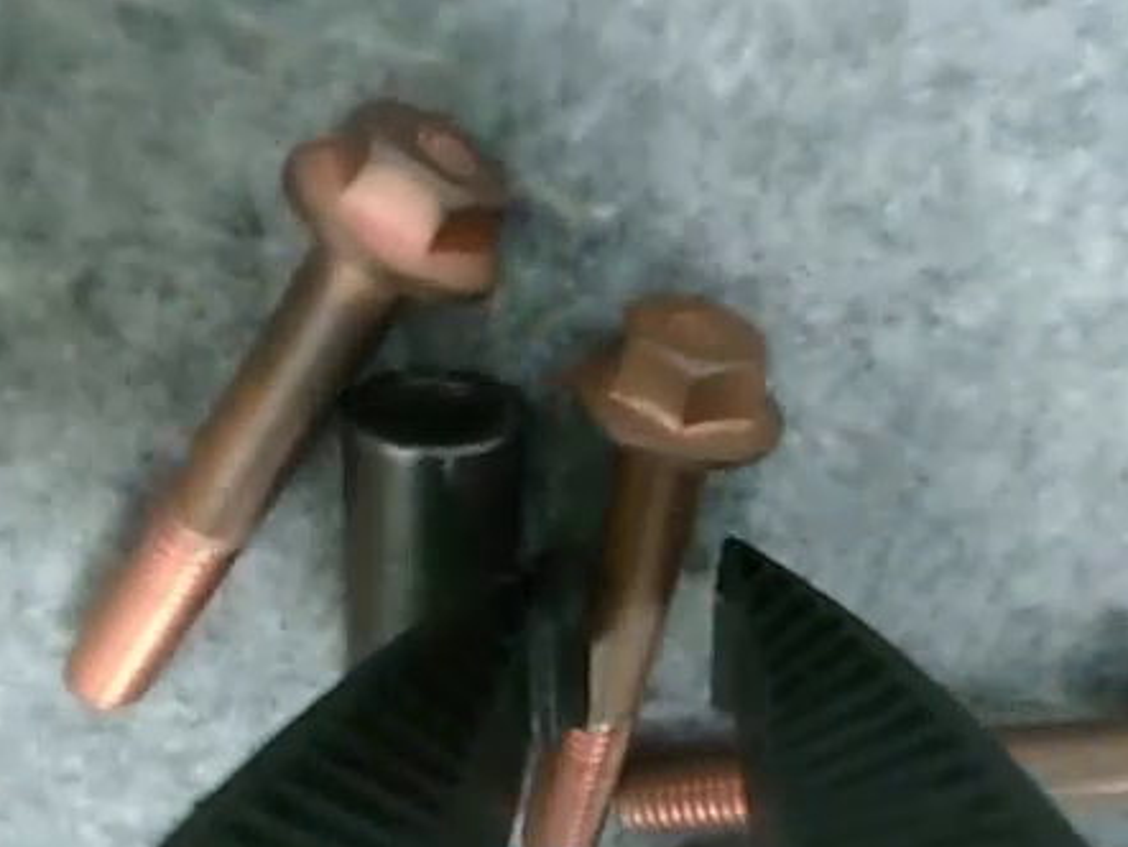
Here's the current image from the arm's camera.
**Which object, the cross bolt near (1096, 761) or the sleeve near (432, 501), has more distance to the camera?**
The cross bolt lies farther out.

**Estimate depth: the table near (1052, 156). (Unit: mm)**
Somewhere near 112 mm.

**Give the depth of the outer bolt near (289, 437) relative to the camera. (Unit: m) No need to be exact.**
The camera is 0.11 m from the outer bolt near (289, 437).

